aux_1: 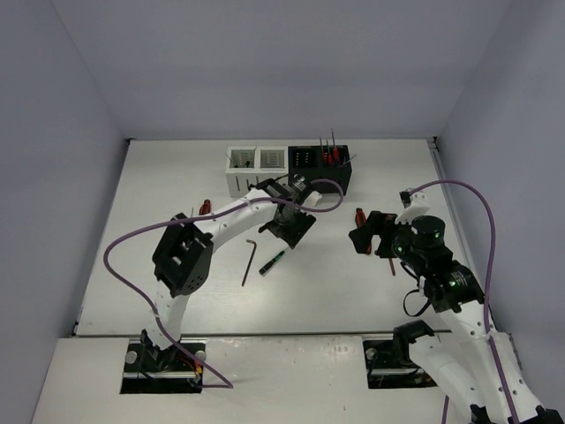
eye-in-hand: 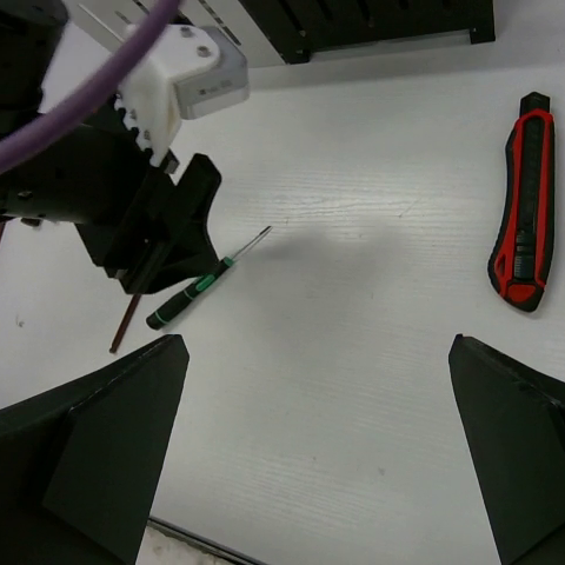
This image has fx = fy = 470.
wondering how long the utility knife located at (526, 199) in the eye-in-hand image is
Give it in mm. about 155 mm
